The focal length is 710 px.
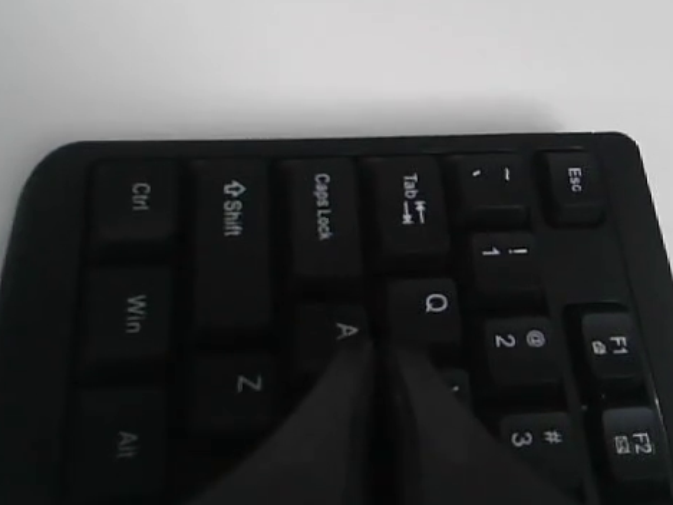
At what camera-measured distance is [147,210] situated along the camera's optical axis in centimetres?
14.6

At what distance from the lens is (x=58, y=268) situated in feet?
0.473

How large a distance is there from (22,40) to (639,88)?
0.540 feet

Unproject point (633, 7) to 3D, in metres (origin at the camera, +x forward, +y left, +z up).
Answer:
(0.206, -0.089, 0.073)

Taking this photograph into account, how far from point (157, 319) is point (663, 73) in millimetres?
156

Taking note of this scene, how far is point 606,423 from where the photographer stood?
0.445 feet

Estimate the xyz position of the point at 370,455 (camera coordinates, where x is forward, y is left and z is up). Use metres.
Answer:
(0.096, -0.005, -0.027)

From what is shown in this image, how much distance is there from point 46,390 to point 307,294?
5.1cm

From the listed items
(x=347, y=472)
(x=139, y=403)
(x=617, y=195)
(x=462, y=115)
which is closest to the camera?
(x=347, y=472)

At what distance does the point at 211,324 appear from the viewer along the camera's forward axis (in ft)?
0.452

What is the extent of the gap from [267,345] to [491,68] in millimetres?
104

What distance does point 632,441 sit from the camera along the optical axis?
5.34 inches

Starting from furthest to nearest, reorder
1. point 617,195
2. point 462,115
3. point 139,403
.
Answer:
1. point 462,115
2. point 617,195
3. point 139,403

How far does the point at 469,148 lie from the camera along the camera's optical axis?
0.161 metres

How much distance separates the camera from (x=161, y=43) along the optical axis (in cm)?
18.4

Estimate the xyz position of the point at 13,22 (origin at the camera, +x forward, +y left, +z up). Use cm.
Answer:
(18.2, 8.1, 5.8)

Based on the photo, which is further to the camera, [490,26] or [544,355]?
[490,26]

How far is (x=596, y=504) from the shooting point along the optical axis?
0.435 feet

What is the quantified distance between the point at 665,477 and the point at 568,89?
10.6 centimetres

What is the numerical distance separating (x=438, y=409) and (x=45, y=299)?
88 millimetres

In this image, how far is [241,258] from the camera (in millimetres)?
143

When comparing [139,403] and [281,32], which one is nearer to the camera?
[139,403]

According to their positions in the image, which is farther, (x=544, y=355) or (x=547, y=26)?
(x=547, y=26)
